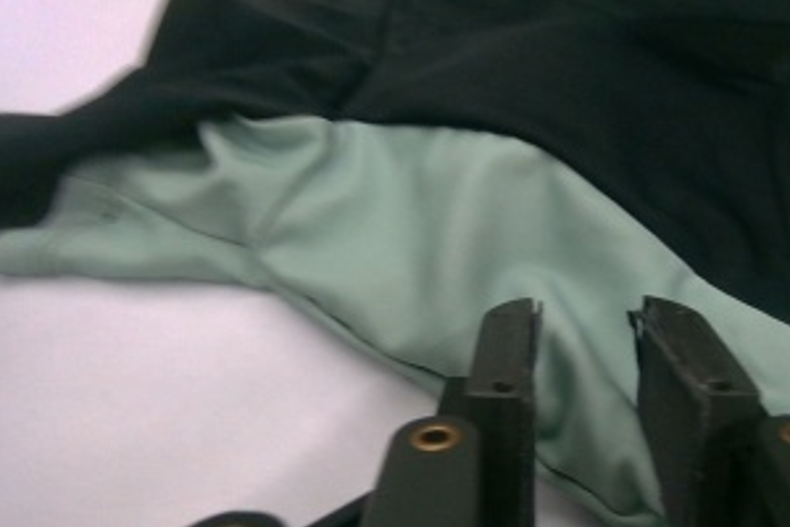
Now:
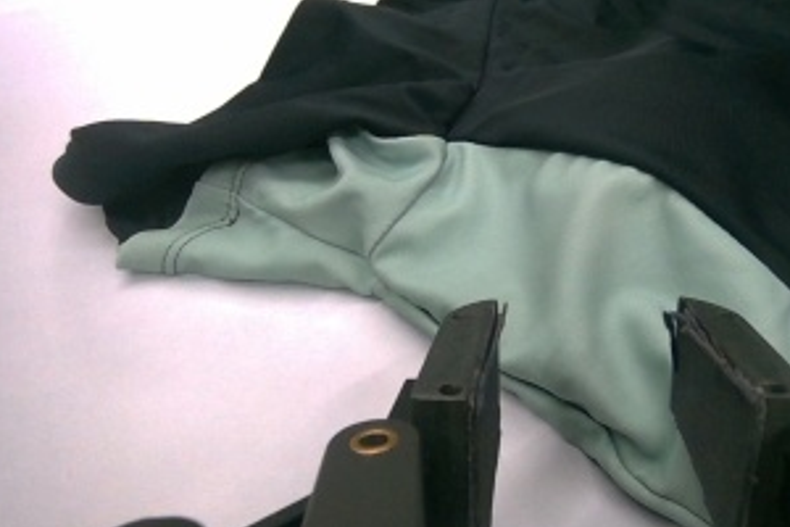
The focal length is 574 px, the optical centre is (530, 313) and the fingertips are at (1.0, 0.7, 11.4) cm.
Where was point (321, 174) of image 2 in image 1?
[198, 163]
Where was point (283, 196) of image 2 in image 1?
[158, 188]
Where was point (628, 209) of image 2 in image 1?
[514, 183]
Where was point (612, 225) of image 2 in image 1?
[499, 200]
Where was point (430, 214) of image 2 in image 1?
[316, 200]
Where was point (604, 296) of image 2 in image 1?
[492, 274]
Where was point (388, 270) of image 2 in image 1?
[274, 260]
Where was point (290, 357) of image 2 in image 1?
[179, 355]
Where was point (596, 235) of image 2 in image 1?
[483, 212]
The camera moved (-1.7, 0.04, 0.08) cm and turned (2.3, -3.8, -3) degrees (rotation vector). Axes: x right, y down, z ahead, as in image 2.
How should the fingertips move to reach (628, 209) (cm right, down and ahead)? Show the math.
Same point in image 1: (514, 183)
Lens distortion: small
Without the rotation = (514, 183) rotated by (-2.3, 3.8, 3) degrees = (558, 207)
Disparity in x = 558 - 628 = -70 px
Pixels from centre = 558 - 530 = 28 px
Depth = (focal length * move right - pixels from centre * move ahead) / disparity = (574 * (-1.7) - 28 * 0.08) / (-70) = (-975.8 - 2.24) / (-70) = -978.04 / (-70) = 14.0 cm
Right of the camera = (x - centre x) * depth / focal length = (628 - 530) * 14.0 / 574 = 2.4 cm
Down from the camera = (y - centre y) * depth / focal length = (209 - 313) * 14.0 / 574 = -2.5 cm
From the fingertips = (right, down, depth) - fingertips = (2.4, -2.5, 14.0) - (1.0, 0.7, 11.4) = (1.4, -3.2, 2.6) cm
Between the fingers? no
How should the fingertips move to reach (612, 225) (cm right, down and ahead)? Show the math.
Same point in image 1: (499, 200)
Lens distortion: small
Without the rotation = (499, 200) rotated by (-2.3, 3.8, 3) degrees = (542, 223)
Disparity in x = 542 - 612 = -70 px
Pixels from centre = 542 - 530 = 12 px
Depth = (focal length * move right - pixels from centre * move ahead) / disparity = (574 * (-1.7) - 12 * 0.08) / (-70) = (-975.8 - 0.96) / (-70) = -976.76 / (-70) = 14.0 cm
Right of the camera = (x - centre x) * depth / focal length = (612 - 530) * 14.0 / 574 = 2.0 cm
Down from the camera = (y - centre y) * depth / focal length = (225 - 313) * 14.0 / 574 = -2.1 cm
From the fingertips = (right, down, depth) - fingertips = (2.0, -2.1, 14.0) - (1.0, 0.7, 11.4) = (1.0, -2.8, 2.6) cm
Between the fingers? no
